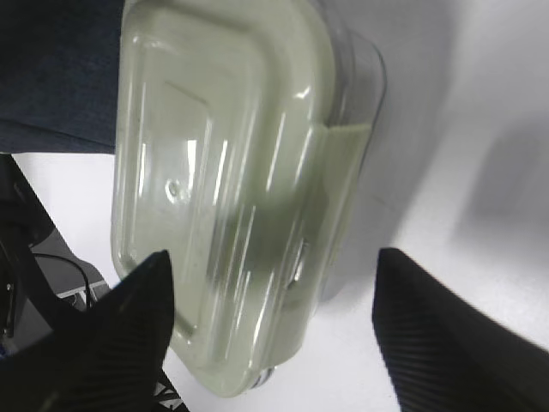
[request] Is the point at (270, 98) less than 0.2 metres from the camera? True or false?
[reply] true
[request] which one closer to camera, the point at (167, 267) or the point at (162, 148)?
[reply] point at (167, 267)
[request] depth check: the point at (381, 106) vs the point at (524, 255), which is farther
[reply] point at (381, 106)
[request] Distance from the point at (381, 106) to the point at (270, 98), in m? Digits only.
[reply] 0.059
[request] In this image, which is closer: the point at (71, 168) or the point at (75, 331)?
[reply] point at (75, 331)
